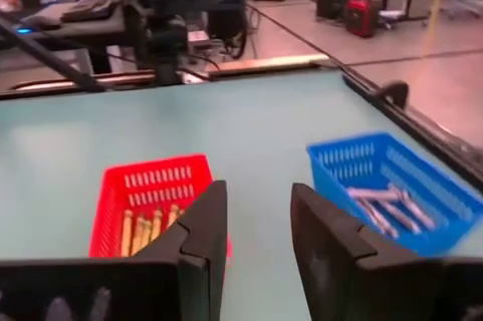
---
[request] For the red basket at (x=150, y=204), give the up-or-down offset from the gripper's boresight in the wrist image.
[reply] Down 5.7 in
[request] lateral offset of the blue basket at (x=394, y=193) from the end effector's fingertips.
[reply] Right 7.3 in
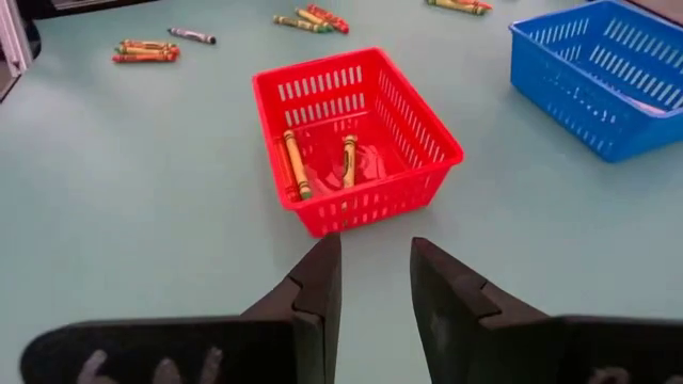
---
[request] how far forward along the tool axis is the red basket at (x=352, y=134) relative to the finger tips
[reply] About 8.5 in
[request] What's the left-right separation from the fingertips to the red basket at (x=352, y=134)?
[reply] Left 0.2 in
